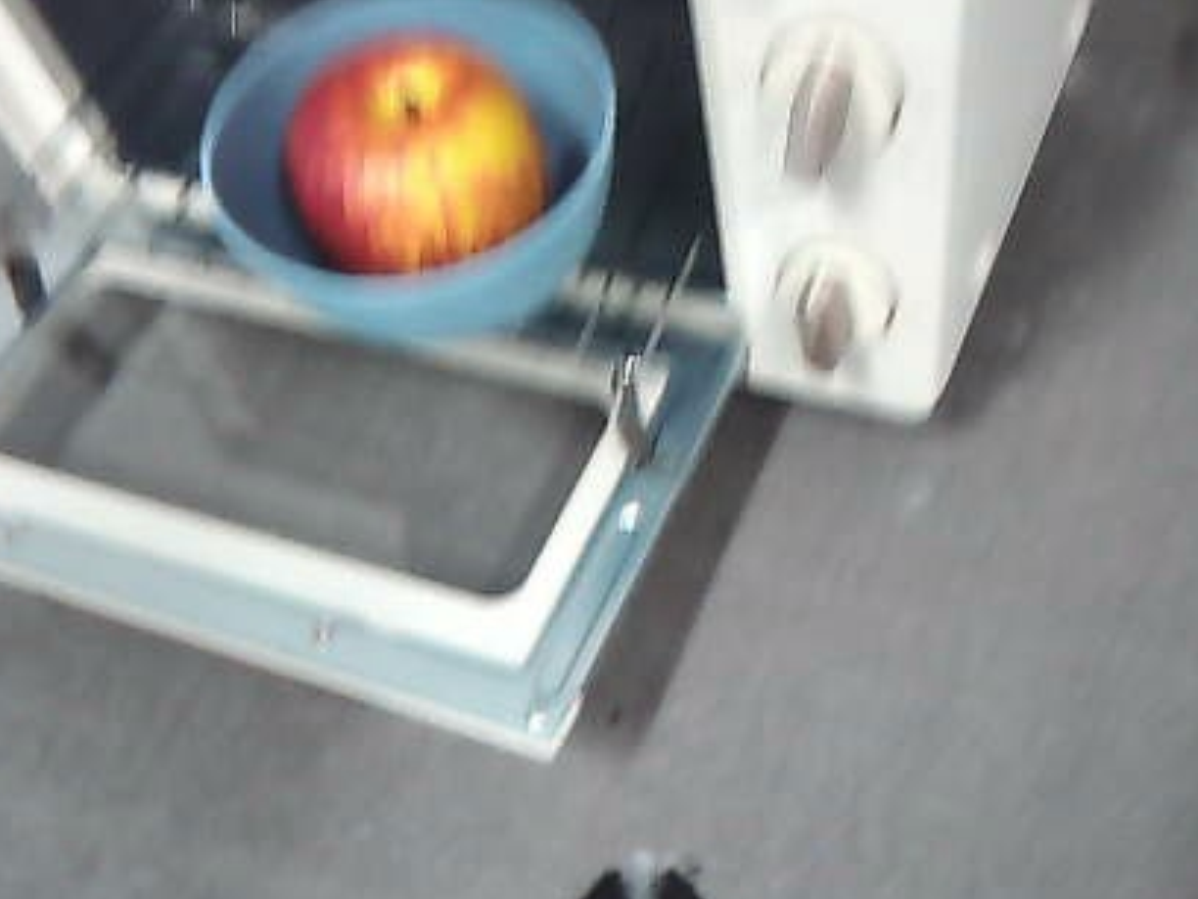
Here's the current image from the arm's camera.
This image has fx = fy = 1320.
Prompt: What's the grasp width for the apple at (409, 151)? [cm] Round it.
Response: 7 centimeters

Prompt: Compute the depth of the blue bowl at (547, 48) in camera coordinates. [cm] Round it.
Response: 38 centimeters

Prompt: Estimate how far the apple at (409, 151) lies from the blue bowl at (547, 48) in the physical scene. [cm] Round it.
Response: 6 centimeters

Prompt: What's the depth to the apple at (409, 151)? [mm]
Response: 359 millimeters

